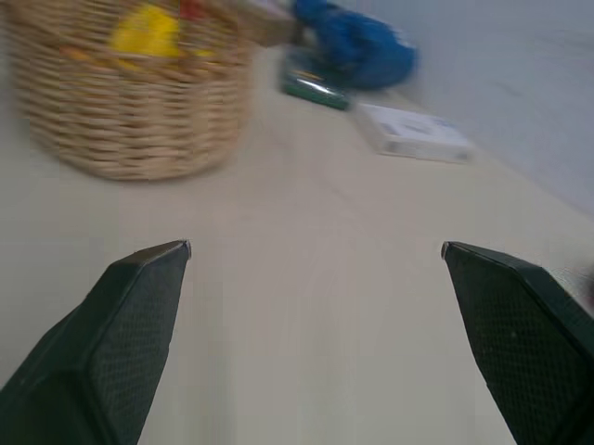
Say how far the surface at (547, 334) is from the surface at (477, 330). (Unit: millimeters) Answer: Roughly 22 mm.
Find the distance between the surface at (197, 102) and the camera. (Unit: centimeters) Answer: Roughly 26.8 cm.
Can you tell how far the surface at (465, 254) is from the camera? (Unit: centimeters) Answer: Roughly 9.2 cm.
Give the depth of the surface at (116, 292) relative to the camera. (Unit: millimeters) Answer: Roughly 65 mm.
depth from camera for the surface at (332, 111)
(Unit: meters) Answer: Roughly 0.587 m.
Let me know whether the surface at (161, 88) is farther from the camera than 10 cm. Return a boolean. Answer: True
